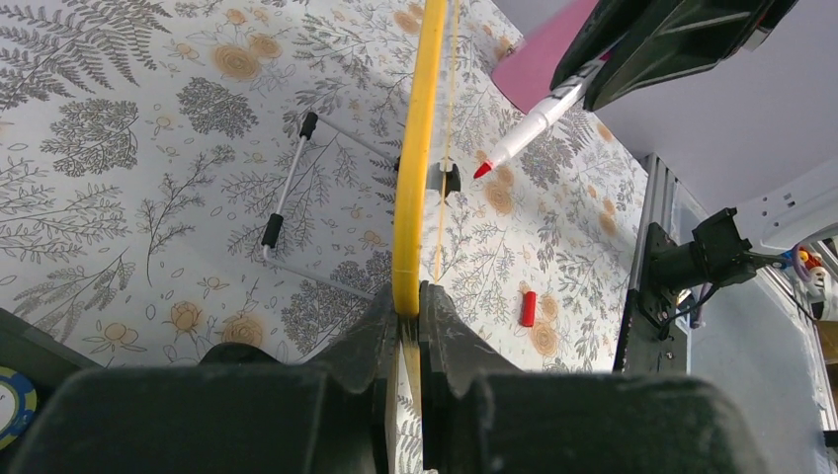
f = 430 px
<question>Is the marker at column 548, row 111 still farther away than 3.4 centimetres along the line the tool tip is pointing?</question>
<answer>yes</answer>
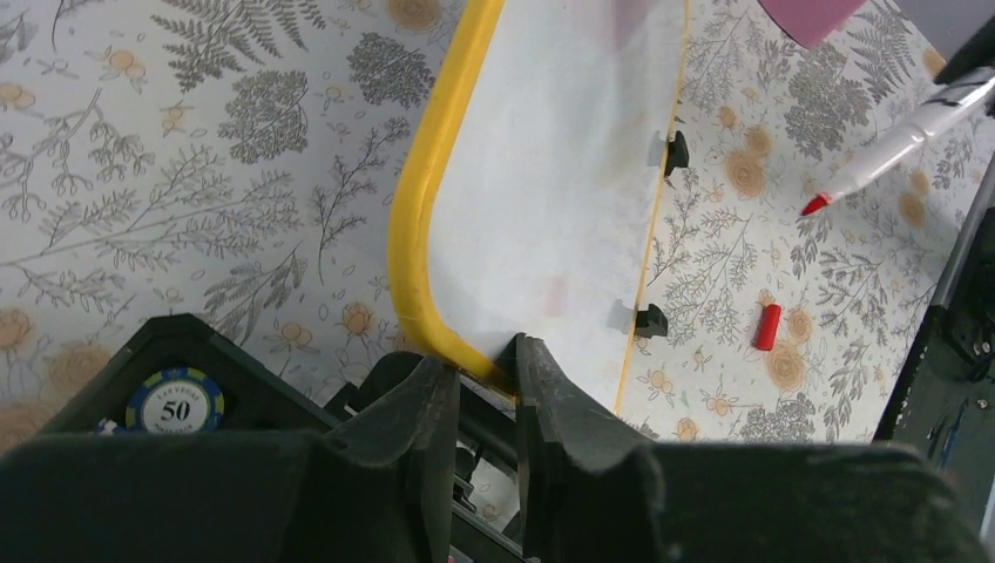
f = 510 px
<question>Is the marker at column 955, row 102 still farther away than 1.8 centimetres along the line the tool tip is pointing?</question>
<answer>yes</answer>
